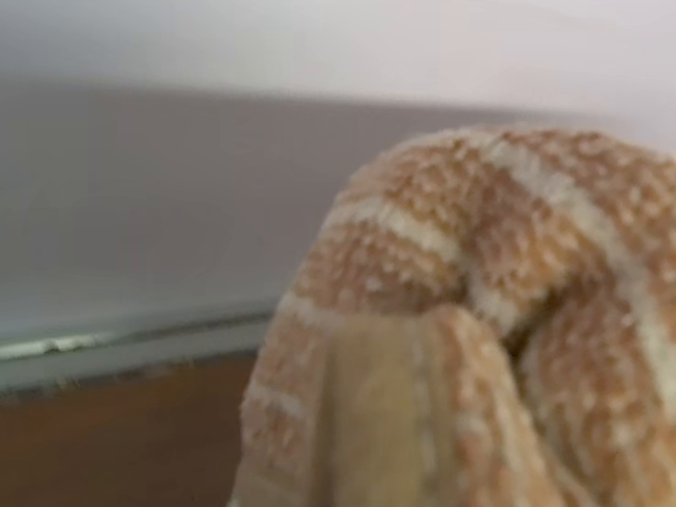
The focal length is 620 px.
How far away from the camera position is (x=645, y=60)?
0.459 metres

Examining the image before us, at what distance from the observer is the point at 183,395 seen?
47.9 centimetres

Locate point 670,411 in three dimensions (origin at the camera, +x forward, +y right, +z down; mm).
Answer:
(63, 35, 16)

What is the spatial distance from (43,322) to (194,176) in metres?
0.144

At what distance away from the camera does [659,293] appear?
0.221ft

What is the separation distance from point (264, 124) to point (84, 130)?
9.3 cm

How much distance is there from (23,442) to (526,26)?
39.3 centimetres

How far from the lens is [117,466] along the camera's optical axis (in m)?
0.449

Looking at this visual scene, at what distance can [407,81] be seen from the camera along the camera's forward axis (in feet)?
1.322

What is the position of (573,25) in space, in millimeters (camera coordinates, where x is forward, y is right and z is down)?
(404, 169, -153)

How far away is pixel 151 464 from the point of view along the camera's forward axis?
1.482 feet

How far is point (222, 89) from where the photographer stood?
367 millimetres

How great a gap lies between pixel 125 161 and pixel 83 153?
2.2 centimetres

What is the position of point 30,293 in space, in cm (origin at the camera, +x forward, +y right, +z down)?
(45.9, -18.4, 1.8)

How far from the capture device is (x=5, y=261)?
428 mm

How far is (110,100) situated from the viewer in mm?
354
